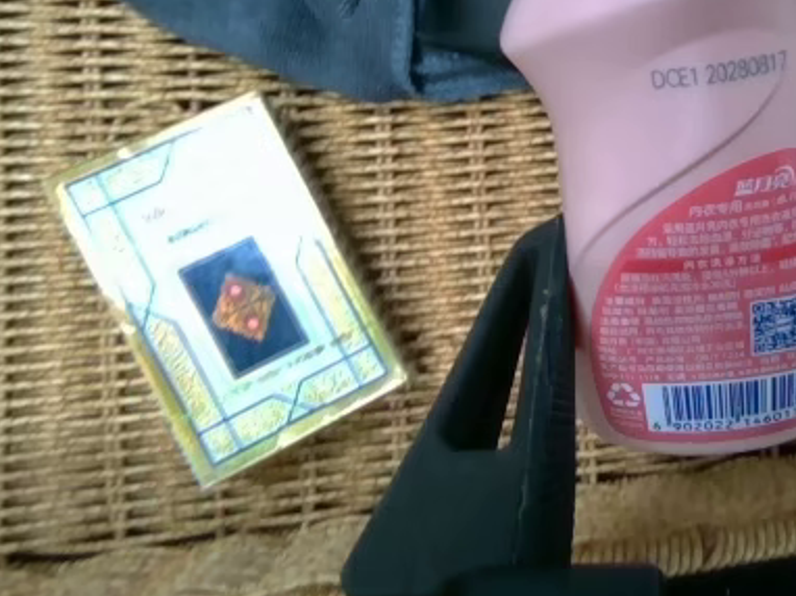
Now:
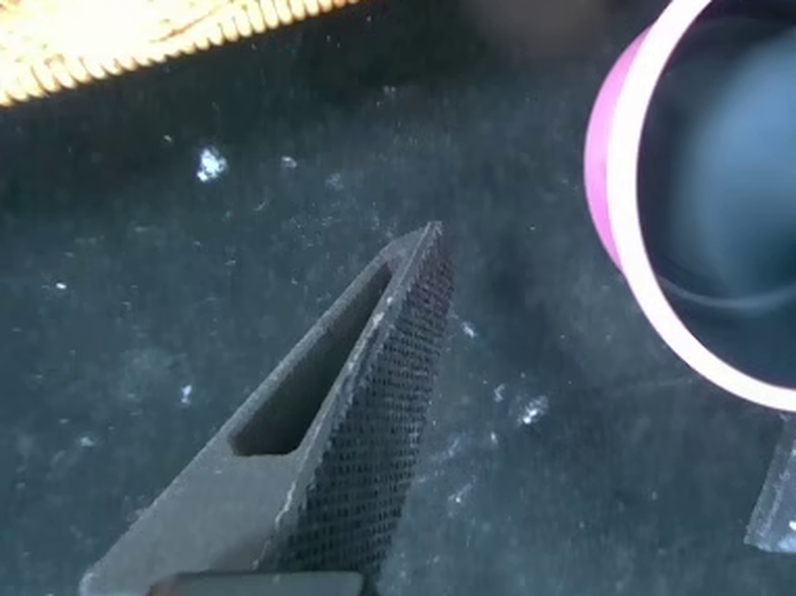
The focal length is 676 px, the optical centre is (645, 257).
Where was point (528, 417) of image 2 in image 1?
out of view
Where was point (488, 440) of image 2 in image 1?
out of view
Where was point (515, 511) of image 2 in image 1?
out of view
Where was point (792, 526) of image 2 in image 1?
out of view
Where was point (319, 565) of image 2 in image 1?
on the gripper
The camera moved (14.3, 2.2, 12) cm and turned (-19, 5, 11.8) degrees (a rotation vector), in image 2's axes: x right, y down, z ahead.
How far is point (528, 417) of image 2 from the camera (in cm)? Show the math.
Match in image 1: out of view, so can't triangulate
Depth by eye ≈ 17.0 cm
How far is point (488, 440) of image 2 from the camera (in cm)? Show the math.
Match in image 1: out of view, so can't triangulate
Depth by eye ≈ 16.8 cm
